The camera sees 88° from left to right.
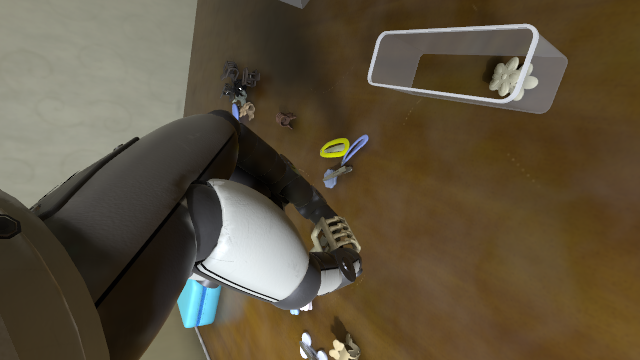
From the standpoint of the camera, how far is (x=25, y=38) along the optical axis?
28.52 inches

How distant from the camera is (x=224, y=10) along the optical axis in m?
0.629

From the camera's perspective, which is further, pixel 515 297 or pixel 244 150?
pixel 515 297

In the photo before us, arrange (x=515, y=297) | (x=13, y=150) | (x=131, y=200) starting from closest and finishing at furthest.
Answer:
1. (x=131, y=200)
2. (x=515, y=297)
3. (x=13, y=150)

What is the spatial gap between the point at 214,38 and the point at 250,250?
2.280 ft

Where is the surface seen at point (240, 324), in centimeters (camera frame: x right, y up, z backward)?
(-11.6, -21.0, -48.1)

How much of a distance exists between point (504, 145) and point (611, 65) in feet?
0.190

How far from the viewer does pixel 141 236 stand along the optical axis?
59mm

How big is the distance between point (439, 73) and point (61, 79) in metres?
0.894

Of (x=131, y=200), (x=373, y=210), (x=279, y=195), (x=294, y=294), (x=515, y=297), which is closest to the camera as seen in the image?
(x=131, y=200)

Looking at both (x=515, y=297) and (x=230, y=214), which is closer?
(x=230, y=214)

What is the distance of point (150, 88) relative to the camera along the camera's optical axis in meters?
0.879

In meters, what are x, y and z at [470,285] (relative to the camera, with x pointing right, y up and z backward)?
(0.092, -0.065, -0.203)

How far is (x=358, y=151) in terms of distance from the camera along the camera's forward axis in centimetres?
29.4

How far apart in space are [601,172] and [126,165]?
0.631ft

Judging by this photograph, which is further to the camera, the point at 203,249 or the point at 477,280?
the point at 477,280

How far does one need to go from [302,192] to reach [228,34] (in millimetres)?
551

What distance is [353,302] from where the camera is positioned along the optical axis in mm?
288

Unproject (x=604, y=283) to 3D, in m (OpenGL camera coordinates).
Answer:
(0.130, -0.047, -0.151)

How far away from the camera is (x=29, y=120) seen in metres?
0.762

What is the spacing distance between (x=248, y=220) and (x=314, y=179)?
0.886 feet

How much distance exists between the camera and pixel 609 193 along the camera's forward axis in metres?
0.152

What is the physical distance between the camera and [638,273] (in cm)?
14.2
